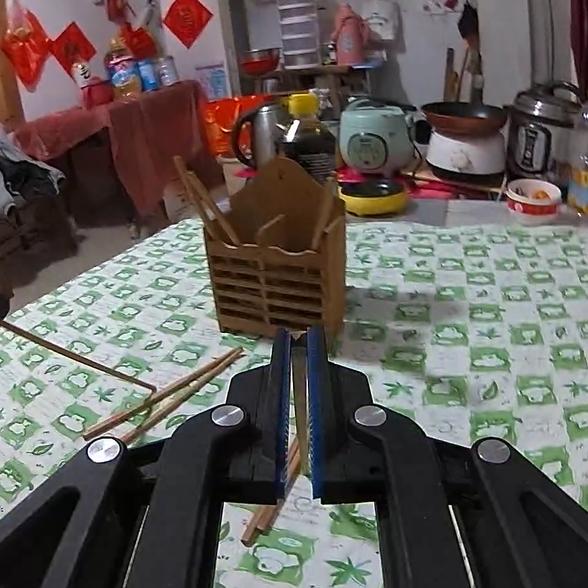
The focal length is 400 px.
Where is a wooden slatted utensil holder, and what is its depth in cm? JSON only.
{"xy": [275, 251], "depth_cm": 40.5}
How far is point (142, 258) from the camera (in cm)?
70.3
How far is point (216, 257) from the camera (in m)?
0.44
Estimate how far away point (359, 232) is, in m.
0.74
